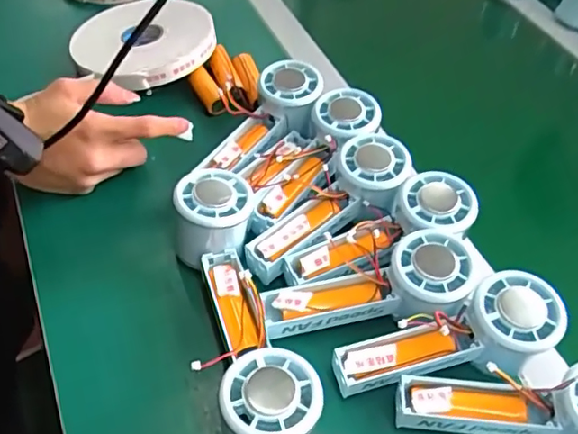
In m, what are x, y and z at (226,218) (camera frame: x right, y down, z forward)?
(-0.044, 0.001, 0.391)

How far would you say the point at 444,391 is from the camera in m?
0.354

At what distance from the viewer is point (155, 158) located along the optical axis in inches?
19.60

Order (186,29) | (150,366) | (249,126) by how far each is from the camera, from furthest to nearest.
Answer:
(186,29)
(249,126)
(150,366)

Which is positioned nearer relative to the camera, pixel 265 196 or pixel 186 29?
pixel 265 196

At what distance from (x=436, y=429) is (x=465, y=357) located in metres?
0.052

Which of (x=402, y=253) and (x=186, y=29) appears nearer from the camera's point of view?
(x=402, y=253)

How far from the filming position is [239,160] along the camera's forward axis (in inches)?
18.32

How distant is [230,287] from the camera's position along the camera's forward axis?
0.388 meters

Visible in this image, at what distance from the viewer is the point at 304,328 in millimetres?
389

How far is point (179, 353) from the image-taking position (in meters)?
0.402

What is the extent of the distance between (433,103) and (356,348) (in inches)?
47.32

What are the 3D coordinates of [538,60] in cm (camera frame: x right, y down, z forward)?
(55.9, -35.0, 125.7)

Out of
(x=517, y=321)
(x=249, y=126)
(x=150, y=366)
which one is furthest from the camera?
(x=249, y=126)

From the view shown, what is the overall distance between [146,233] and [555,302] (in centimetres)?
30.5

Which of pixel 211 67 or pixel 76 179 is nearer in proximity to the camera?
pixel 76 179

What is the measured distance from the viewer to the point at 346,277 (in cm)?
39.8

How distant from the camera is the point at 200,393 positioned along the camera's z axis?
1.242 ft

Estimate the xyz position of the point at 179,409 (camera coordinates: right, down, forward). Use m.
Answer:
(-0.073, 0.128, 0.375)

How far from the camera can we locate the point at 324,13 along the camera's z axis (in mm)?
1537

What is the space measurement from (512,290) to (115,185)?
32.5 centimetres

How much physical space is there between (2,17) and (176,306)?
1.438 feet

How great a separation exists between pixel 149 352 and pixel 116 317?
0.041 m
